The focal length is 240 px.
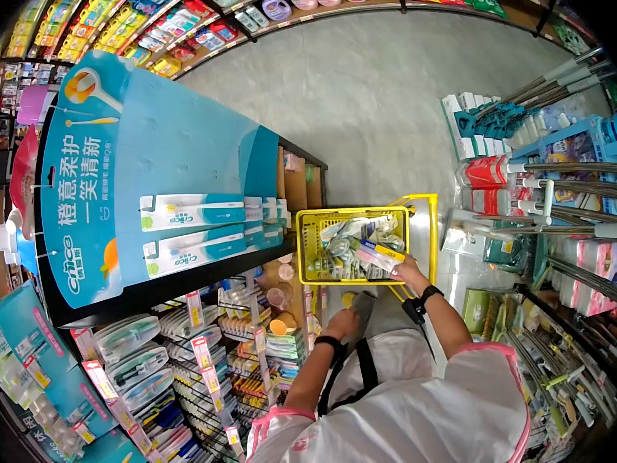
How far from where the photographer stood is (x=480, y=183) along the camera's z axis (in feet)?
2.99

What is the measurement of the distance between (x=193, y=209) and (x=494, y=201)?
113.8 centimetres

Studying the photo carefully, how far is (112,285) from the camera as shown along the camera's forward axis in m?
0.26

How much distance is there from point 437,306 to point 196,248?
0.52 metres

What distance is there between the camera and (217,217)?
455 mm

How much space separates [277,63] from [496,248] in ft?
6.37

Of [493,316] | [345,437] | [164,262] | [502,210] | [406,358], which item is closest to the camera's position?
[345,437]

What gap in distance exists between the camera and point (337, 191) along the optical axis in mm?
1427

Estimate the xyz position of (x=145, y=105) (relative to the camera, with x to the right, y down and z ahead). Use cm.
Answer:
(-28.3, -23.0, 30.4)

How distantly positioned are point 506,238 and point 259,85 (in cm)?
183.4

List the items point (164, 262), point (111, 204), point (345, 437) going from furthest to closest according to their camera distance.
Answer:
1. point (164, 262)
2. point (111, 204)
3. point (345, 437)

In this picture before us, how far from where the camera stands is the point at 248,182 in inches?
25.10

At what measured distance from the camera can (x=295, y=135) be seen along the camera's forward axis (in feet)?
4.81

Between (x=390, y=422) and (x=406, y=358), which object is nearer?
(x=390, y=422)

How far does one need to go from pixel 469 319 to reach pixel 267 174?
1.39 m

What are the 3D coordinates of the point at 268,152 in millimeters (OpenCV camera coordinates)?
(-125, -255, 730)

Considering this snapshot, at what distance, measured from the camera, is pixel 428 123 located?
3.864 feet

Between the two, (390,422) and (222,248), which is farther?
(222,248)

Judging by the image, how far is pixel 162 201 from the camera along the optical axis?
1.167ft

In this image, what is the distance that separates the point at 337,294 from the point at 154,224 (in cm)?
133.8

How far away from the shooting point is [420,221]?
129.5 cm

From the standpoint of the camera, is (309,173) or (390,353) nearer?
(390,353)

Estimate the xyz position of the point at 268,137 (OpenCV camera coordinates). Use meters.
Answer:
(-0.127, -0.307, 0.726)
